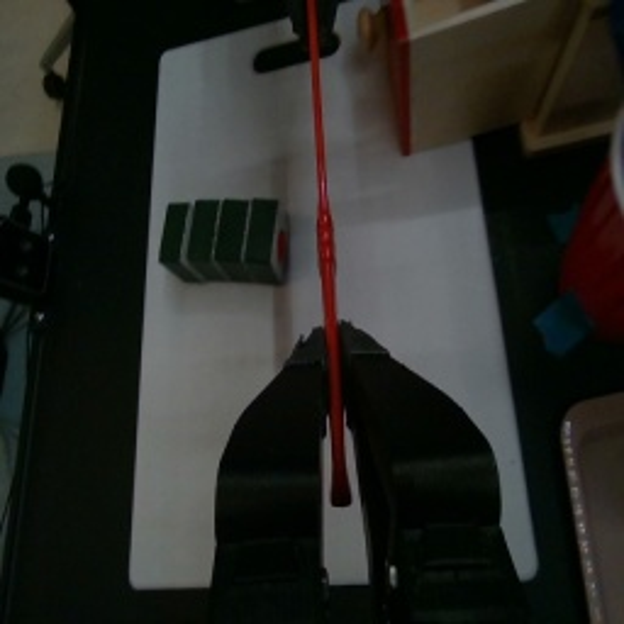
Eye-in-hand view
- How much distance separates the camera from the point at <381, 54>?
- 0.316 metres
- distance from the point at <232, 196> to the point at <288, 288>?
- 0.080 metres
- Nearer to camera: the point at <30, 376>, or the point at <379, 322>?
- the point at <379, 322>
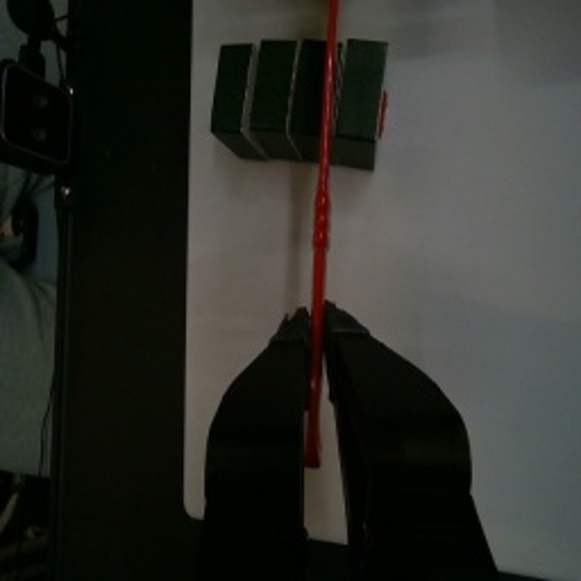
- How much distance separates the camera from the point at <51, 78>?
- 0.265 metres
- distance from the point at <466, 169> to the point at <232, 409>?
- 0.162 metres
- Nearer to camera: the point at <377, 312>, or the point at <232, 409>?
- the point at <232, 409>
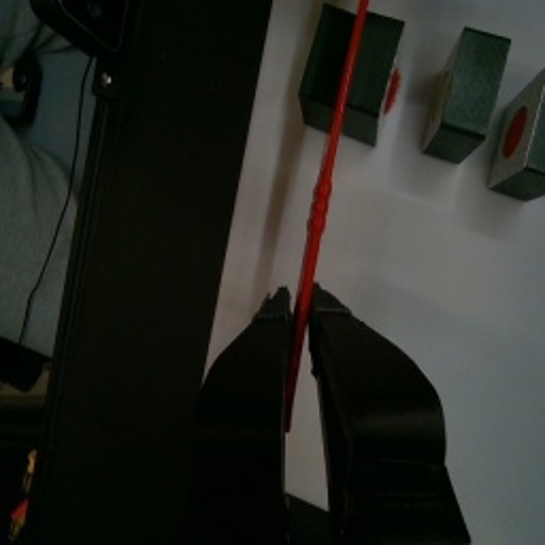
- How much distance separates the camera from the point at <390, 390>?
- 0.076 metres
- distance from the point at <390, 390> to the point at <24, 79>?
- 0.530 metres
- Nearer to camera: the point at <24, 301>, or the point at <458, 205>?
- the point at <458, 205>
